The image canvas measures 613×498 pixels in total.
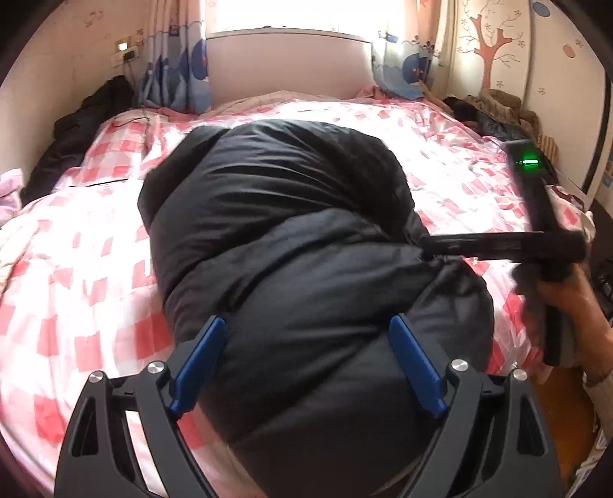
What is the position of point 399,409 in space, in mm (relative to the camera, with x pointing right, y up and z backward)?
(37, -61, -74)

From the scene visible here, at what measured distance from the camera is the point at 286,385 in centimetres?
8.5

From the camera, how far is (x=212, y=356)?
8.7 centimetres

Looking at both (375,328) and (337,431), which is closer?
(337,431)

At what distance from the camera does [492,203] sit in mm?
447

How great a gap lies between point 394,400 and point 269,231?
107mm

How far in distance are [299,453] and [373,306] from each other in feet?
0.249

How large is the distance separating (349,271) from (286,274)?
31 mm

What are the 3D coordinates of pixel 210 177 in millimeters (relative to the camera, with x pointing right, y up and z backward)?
(-70, 57, -152)

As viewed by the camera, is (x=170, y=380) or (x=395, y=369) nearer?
(x=170, y=380)

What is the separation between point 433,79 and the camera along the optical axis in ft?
3.379

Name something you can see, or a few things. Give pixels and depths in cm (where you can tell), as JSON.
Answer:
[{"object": "black padded jacket", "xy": [276, 238], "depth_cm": 12.7}, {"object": "checked bed", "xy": [77, 268]}]

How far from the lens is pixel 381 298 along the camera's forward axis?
110 millimetres

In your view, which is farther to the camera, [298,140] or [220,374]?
[298,140]

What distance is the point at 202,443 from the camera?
140 millimetres

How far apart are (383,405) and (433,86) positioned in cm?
175.8

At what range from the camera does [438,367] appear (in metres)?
0.067

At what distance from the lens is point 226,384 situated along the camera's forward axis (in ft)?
0.293
